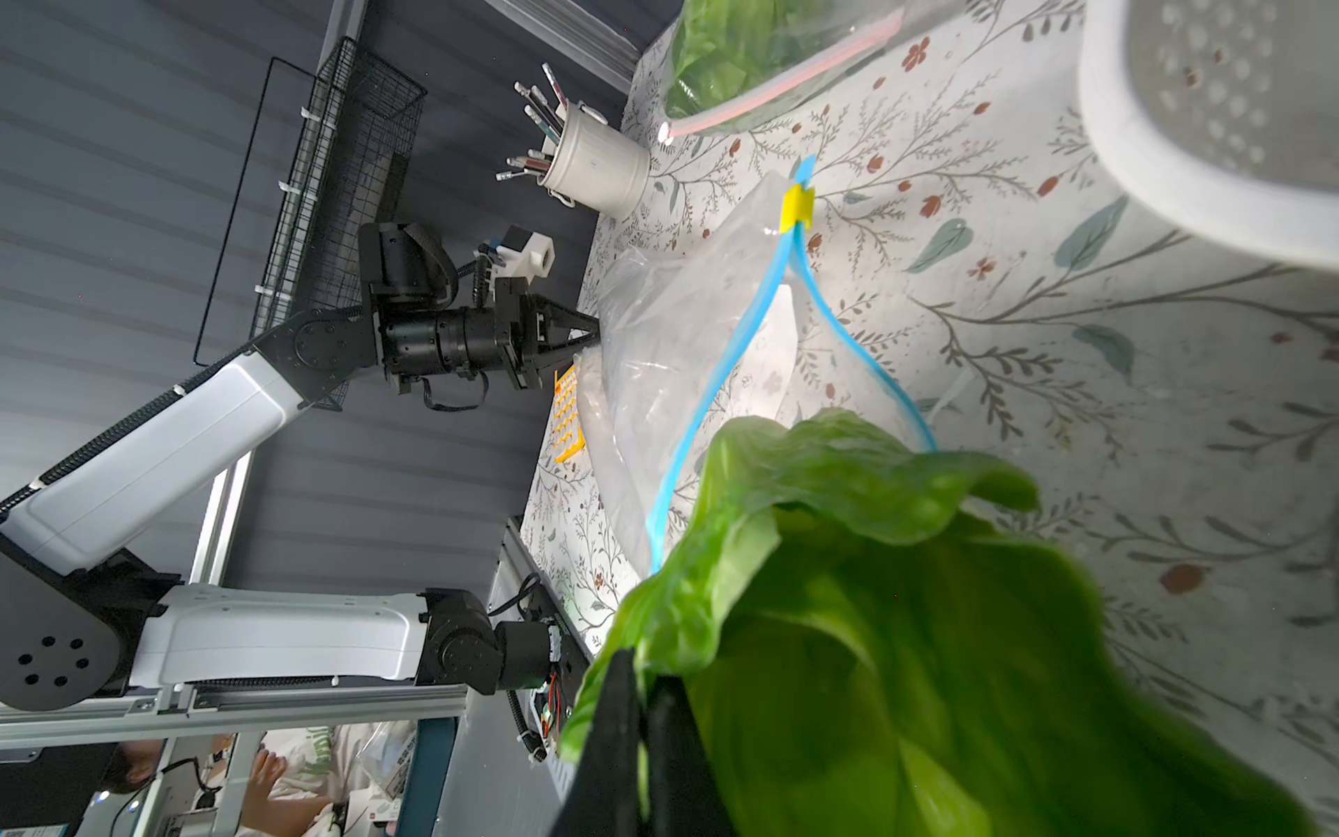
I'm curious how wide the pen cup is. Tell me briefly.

Just about 11.1cm.

